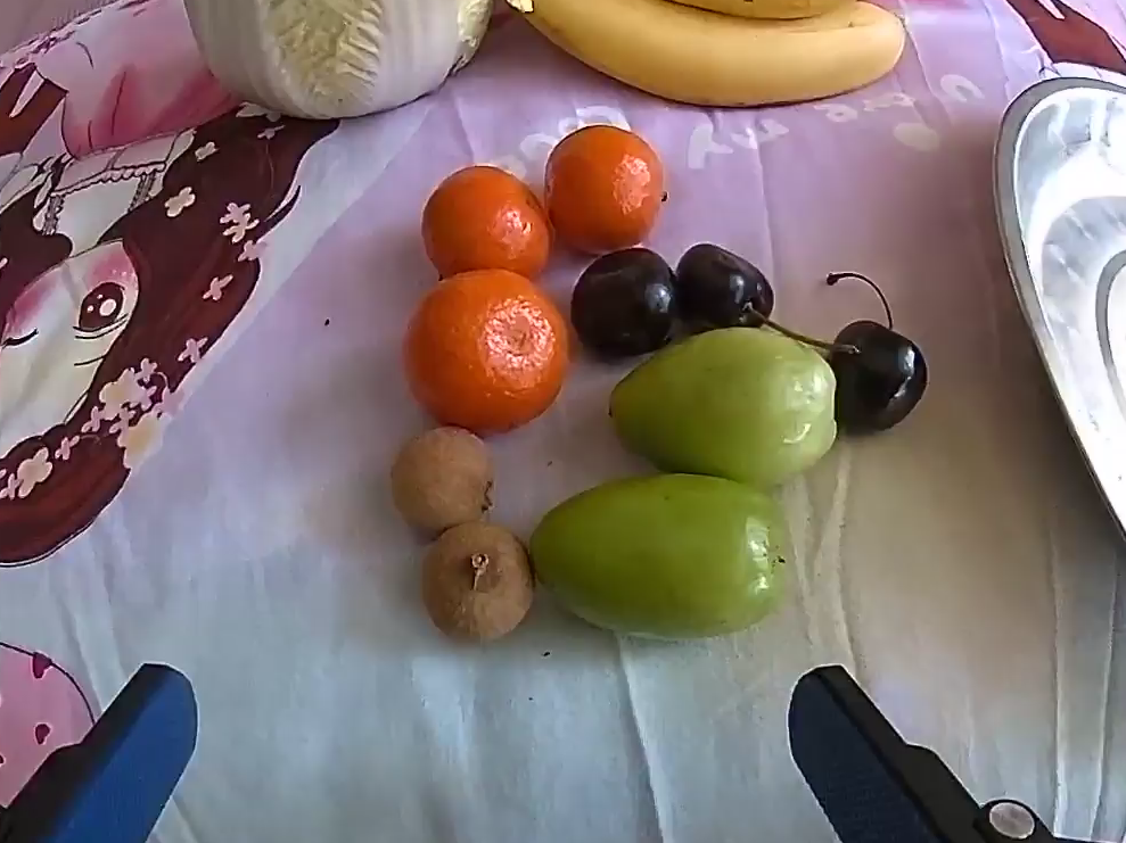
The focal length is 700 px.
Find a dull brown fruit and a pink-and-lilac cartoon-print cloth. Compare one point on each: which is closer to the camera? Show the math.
Dull brown fruit: at (477, 570), depth ~ 14.7 cm
Pink-and-lilac cartoon-print cloth: at (72, 411), depth ~ 20.7 cm
Comparison: 14.7 < 20.7
Answer: dull brown fruit
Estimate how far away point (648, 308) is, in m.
0.169
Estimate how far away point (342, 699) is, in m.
0.160
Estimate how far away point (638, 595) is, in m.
0.141
